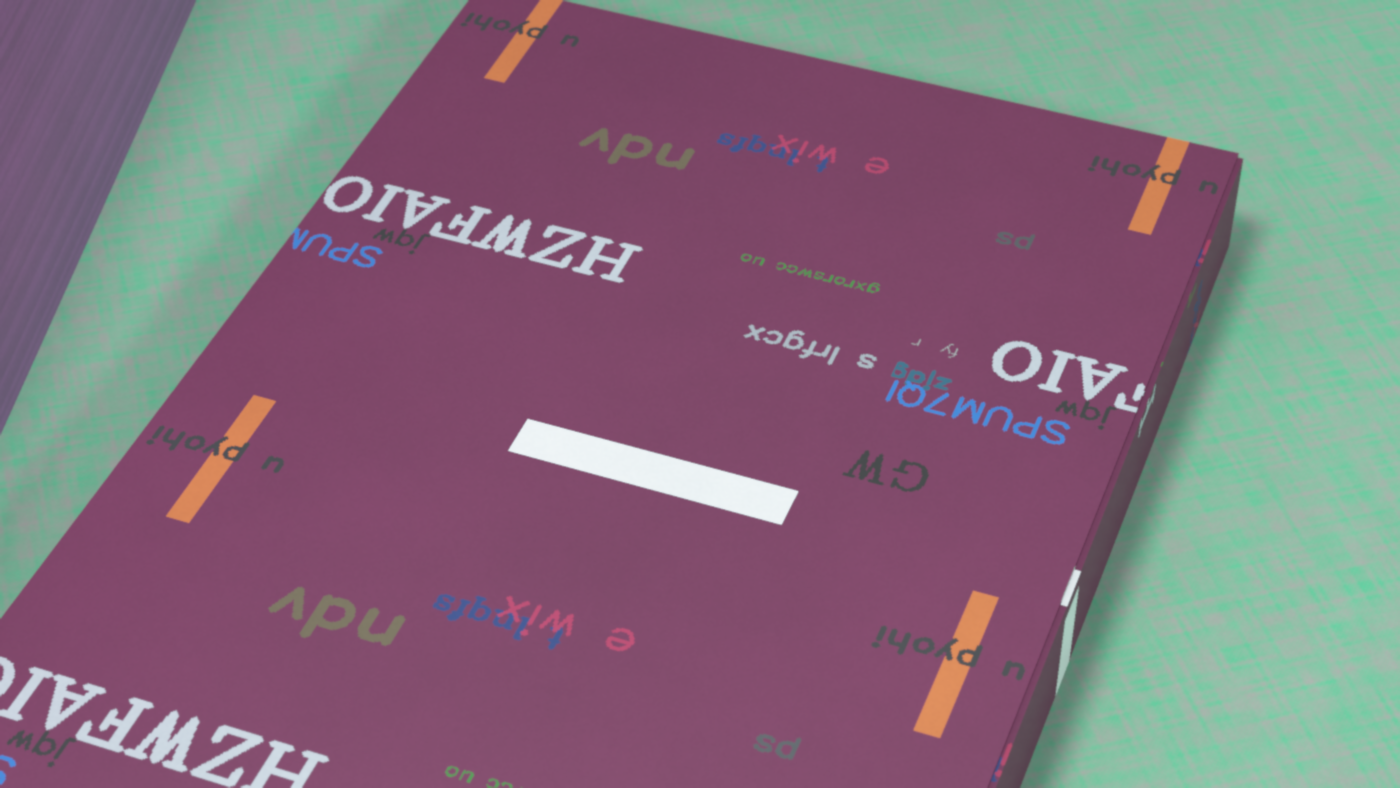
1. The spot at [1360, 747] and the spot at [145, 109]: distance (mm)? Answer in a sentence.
The distance is about 273 millimetres.
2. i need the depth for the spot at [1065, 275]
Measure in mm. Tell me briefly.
518 millimetres from the camera.
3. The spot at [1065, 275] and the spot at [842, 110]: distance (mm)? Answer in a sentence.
It's about 61 millimetres.
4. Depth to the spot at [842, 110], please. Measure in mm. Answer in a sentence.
Its depth is about 553 millimetres.
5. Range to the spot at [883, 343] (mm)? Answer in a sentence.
The spot at [883, 343] sits about 505 millimetres away.
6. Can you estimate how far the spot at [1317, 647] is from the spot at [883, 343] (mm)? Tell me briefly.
Approximately 89 millimetres.
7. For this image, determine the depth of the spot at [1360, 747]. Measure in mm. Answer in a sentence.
Its depth is about 468 millimetres.
